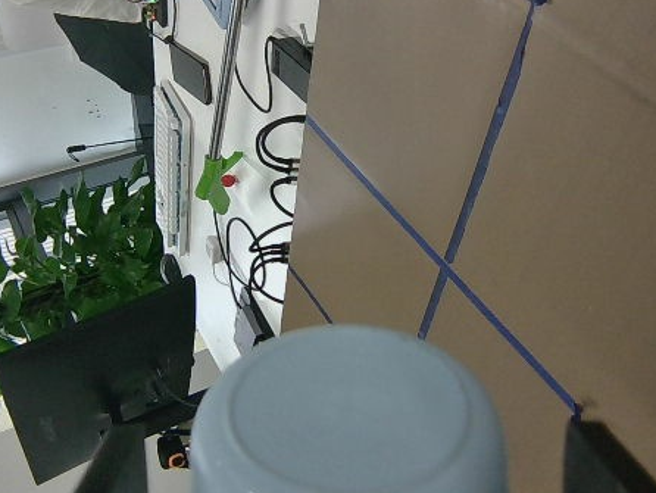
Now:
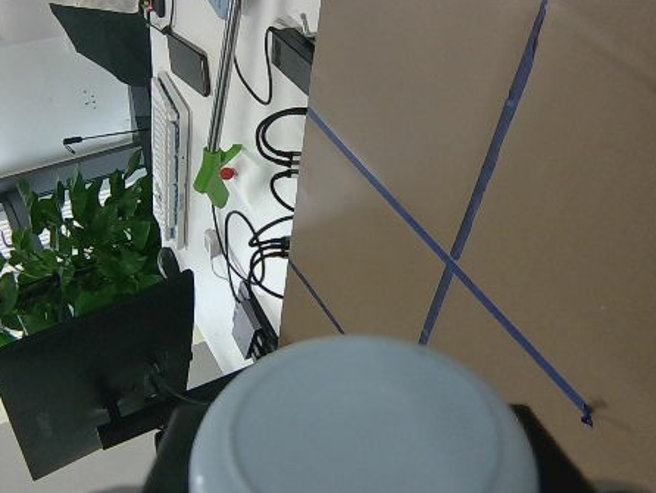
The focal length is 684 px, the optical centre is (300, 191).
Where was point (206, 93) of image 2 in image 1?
[208, 101]
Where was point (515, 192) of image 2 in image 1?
[505, 196]
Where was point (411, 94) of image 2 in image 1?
[405, 102]
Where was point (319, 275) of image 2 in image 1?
[318, 280]
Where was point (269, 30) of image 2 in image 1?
[269, 39]
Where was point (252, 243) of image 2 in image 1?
[252, 249]
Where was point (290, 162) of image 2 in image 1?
[289, 169]
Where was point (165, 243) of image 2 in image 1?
[167, 250]
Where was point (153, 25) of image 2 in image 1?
[156, 35]
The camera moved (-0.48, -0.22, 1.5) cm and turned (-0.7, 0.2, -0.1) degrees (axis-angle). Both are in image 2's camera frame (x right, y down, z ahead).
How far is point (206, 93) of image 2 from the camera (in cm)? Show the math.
In image 1: (208, 101)
Lens distortion: small
With the camera's turn undone = (208, 101) rotated by (0.7, -0.2, 0.1) degrees = (206, 92)
Parallax in y = 92 - 93 = -1 px, too small to triangulate
Depth ≈ 113.8 cm
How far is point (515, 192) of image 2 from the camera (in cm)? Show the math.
In image 1: (505, 196)
Lens distortion: small
With the camera's turn undone = (505, 196) rotated by (0.7, -0.2, 0.1) degrees = (502, 188)
Parallax in x = 502 - 515 = -13 px
Pixels from centre = 502 - 300 = 202 px
Depth = (focal length × move right - pixels from centre × move ahead) / parallax = (684 × (-0.48) - 202 × 1.5) / (-13) = (-328.32 - 303) / (-13) = -631.32 / (-13) = 48.6 cm
